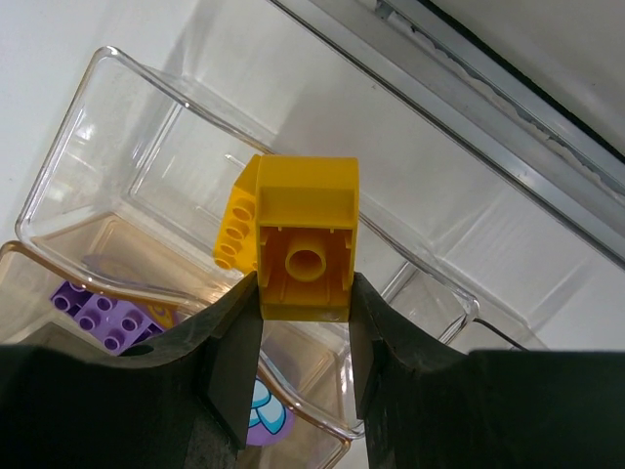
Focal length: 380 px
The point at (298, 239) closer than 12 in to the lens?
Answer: Yes
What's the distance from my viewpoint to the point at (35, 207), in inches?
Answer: Around 5.5 in
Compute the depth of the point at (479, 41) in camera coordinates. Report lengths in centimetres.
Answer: Around 21.9 cm
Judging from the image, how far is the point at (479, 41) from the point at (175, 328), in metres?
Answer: Around 0.223 m
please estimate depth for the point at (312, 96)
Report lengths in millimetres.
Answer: Around 184 mm
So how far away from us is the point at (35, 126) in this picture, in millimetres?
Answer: Around 192 mm
